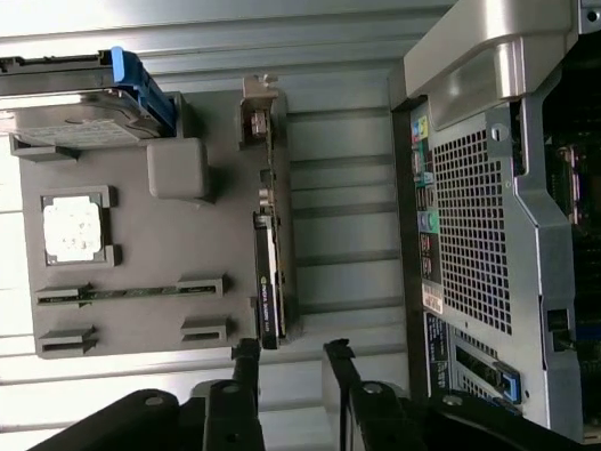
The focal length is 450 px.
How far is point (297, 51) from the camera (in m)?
0.370
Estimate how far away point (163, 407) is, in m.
0.099
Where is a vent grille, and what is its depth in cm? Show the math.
Location: (474, 271)
Opposite edges: (465, 136), (478, 318)
Size in the image = √((478 - 465)² + (318 - 136)²) = 182 px
Actual size ≈ 11.0 cm
Depth = focal length × actual size / size in the image = 450 × 11.0 / 182 = 27.2 cm
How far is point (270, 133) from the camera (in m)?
0.299
